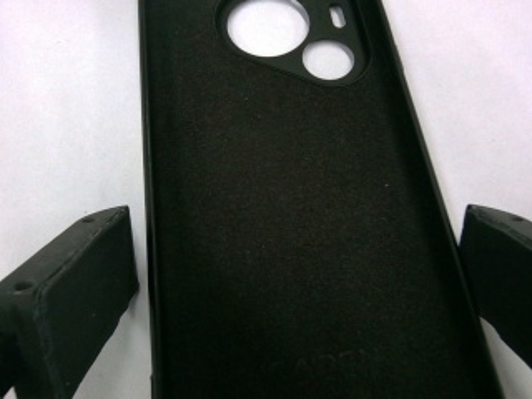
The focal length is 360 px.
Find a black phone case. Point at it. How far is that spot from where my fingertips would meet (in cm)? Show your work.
Where the fingertips would meet: at (291, 220), depth ≈ 11.2 cm
Black phone case: at (295, 233), depth ≈ 8.9 cm
Ahead = object depth - fingertip depth = 8.9 - 11.2 = -2.3 cm
Right of the fingertips ≈ -0.1 cm
Down from the fingertips ≈ 0.2 cm
Distance = √(ahead² + right² + down²) = √((-2.3)² + (-0.1)² + 0.2²) = 2.3 cm
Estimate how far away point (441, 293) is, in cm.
8.5
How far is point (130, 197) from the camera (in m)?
0.092
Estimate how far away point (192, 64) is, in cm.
11.5
